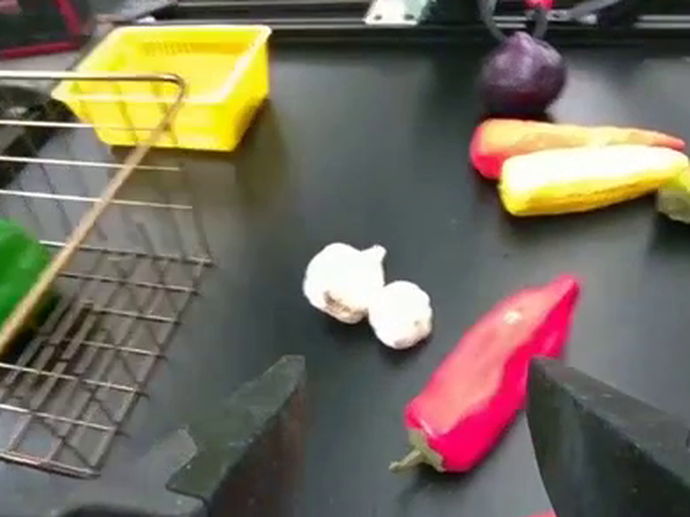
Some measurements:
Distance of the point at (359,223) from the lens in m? 0.400
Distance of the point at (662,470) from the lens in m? 0.062
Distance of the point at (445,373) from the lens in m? 0.280
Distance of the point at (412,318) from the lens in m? 0.313
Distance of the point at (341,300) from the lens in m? 0.322
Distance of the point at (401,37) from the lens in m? 0.548
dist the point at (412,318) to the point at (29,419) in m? 0.230
